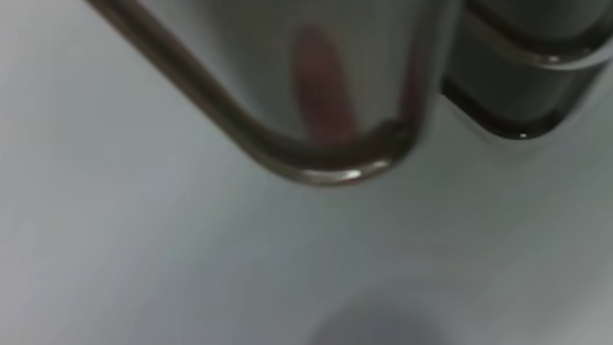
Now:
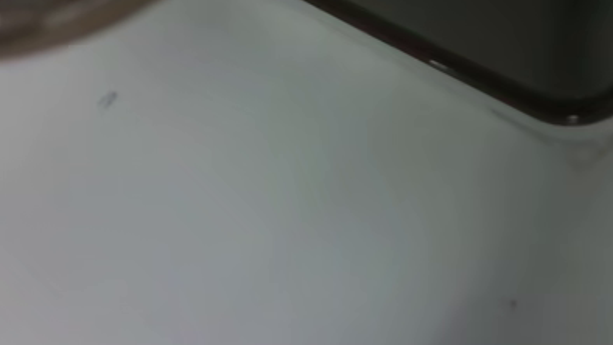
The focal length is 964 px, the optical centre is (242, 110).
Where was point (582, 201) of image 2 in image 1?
[503, 187]
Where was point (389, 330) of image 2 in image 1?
[351, 252]
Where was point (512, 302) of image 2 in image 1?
[440, 247]
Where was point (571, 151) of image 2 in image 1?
[503, 151]
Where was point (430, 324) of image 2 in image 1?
[380, 252]
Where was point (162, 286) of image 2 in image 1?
[193, 192]
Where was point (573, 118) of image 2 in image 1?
[509, 133]
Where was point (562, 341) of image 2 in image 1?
[468, 279]
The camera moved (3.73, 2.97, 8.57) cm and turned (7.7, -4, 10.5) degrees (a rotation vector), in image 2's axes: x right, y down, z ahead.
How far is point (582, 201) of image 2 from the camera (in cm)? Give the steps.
In image 1: (503, 187)
Lens distortion: small
With the camera's turn undone = (503, 187) rotated by (-7.7, 4, -10.5) degrees = (604, 264)
Parallax in y = 264 − 201 = 63 px
Pixels from centre = 264 − 110 = 154 px
Depth = (focal length × move down − pixels from centre × move ahead) ÷ parallax = (964 × 2.97 − 154 × 8.57) ÷ 63 = (2863.08 − 1319.78) ÷ 63 = 1543.3 ÷ 63 = 24.5 cm
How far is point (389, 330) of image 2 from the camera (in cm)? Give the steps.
In image 1: (351, 252)
Lens distortion: small
With the camera's turn undone = (351, 252) rotated by (-7.7, 4, -10.5) degrees = (461, 360)
Parallax in x = 461 − 389 = 72 px
Pixels from centre = 461 − 242 = 219 px
Depth = (focal length × move right − pixels from centre × move ahead) ÷ parallax = (964 × 3.73 − 219 × 8.57) ÷ 72 = (3595.72 − 1876.83) ÷ 72 = 1718.89 ÷ 72 = 23.9 cm
